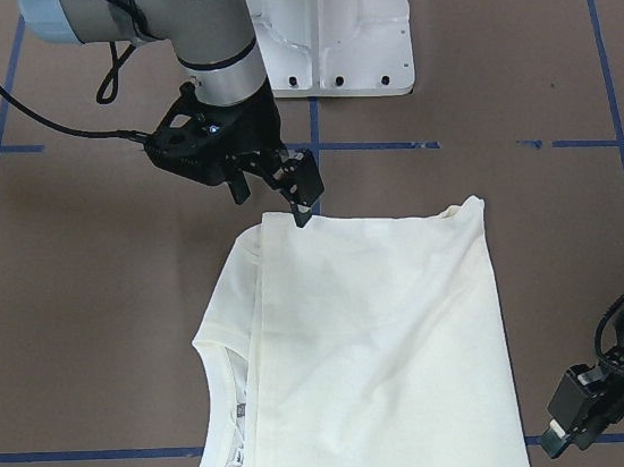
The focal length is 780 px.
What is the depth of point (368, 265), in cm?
90.3
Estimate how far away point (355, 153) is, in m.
1.00
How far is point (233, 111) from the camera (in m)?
0.73
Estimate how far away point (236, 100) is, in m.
0.73
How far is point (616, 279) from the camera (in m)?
0.94
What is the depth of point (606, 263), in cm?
95.3
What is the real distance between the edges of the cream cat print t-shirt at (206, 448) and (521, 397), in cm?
34.1
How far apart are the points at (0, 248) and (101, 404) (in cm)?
23.9
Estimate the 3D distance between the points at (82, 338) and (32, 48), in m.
0.43
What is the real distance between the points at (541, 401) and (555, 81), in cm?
46.7
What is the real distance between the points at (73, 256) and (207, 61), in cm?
34.0
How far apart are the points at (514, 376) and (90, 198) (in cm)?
55.3
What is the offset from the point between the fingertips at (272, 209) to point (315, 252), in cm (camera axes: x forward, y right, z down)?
2.7, 4.7, 4.6
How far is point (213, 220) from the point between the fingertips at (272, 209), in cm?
9.7
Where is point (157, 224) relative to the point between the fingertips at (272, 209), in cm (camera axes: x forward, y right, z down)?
4.7, -14.5, 1.1
